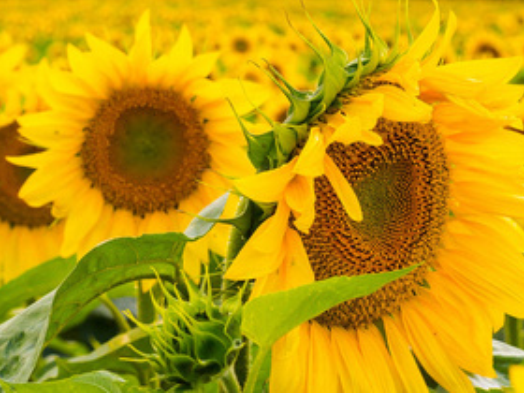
[request] I need to know if the green leaf at (305, 304) is closer than 110 centimetres to the camera. Reply YES or NO.
[reply] YES.
[request] Please tell me the depth of the spot at pixel (435, 264) as seen from the camera. Tell me briefly.
[reply] Looks like 99.4 centimetres.
[request] For this image, determine the depth of the sunflower at (131, 143). Tell me briefly.
[reply] 131.6 centimetres, roughly.
[request] Give me the range from the camera to the brown seed disc at (386, 218). Tell me briefly.
[reply] Looks like 98.5 centimetres.
[request] The spot at pixel (320, 264) is less than 200 centimetres from camera, true? Reply YES or NO.
[reply] YES.
[request] Any idea how far the green leaf at (305, 304) is from the sunflower at (131, 143)? Tell me briefly.
[reply] My estimate is 50.8 centimetres.
[request] How far into the scene is the spot at pixel (465, 276), counting from the camera? Tell me briefly.
[reply] About 99.0 centimetres from the camera.
